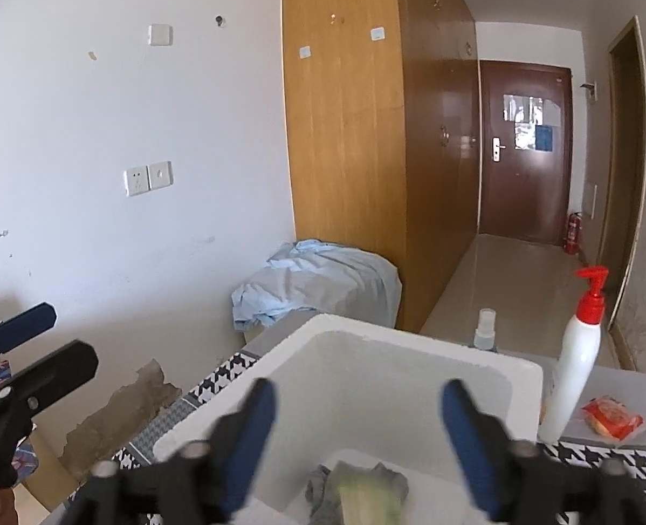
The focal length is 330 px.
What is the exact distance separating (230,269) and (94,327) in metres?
0.621

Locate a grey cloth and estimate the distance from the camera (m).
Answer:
[322, 506], 0.206 m

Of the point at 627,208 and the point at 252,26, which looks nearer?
the point at 252,26

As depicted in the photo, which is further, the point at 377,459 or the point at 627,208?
the point at 627,208

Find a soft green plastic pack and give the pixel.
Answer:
[373,512]

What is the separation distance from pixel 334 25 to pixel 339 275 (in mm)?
1119

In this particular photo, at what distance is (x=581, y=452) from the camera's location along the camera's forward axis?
23.1 cm

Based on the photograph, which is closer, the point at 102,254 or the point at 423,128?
the point at 102,254

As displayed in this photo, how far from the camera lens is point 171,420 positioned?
0.366 metres

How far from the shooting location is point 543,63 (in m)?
2.439

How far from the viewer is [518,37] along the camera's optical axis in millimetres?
2477

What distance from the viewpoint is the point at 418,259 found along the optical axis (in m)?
1.578

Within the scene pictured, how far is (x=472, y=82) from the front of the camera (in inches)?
100.34

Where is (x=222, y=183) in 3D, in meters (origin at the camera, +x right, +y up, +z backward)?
(-0.400, 0.315, -1.244)

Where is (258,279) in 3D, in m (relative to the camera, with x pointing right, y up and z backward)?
(-0.273, -0.069, -1.367)

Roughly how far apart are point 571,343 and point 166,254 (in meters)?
1.154

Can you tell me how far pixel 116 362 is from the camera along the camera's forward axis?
923 millimetres

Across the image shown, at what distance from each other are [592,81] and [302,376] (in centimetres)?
359.2

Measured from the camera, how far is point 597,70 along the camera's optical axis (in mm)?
1791
